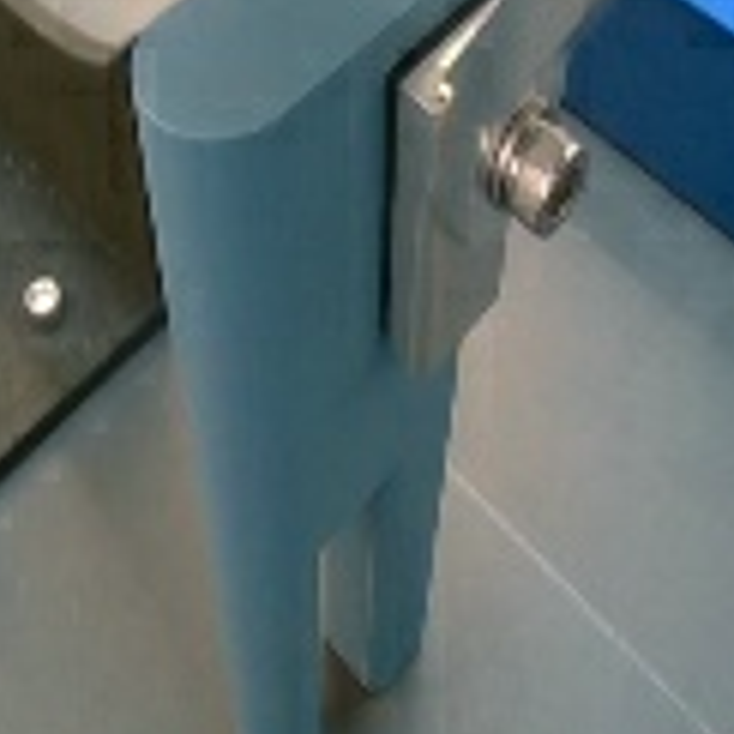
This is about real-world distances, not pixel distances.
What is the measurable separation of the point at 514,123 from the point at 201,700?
147mm

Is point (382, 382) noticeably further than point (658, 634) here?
No

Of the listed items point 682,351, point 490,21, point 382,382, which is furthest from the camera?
point 682,351

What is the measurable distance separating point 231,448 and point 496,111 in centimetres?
5.3

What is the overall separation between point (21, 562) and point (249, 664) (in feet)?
0.299

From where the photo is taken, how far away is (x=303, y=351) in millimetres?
131

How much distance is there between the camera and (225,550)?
0.157 meters

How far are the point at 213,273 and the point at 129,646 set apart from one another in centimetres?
13.6

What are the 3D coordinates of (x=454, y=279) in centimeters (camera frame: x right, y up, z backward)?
(1.2, 0.9, -13.7)

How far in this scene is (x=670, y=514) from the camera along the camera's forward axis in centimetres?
25.6

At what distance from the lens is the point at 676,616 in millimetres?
242

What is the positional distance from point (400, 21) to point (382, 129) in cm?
1.1

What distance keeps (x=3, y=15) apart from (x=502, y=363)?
0.526 feet

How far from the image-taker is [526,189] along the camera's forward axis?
0.118 metres

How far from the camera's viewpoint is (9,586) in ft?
0.777

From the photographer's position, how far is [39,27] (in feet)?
0.823

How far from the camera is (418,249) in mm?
129

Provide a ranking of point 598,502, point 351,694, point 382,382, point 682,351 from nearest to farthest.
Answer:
point 382,382, point 351,694, point 598,502, point 682,351

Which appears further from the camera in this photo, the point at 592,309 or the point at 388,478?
the point at 592,309

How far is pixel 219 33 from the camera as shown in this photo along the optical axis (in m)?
0.113

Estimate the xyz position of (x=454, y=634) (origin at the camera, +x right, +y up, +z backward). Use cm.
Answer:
(2.2, -5.1, -23.6)

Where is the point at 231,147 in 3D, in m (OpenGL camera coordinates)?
(-0.015, 0.018, -0.106)
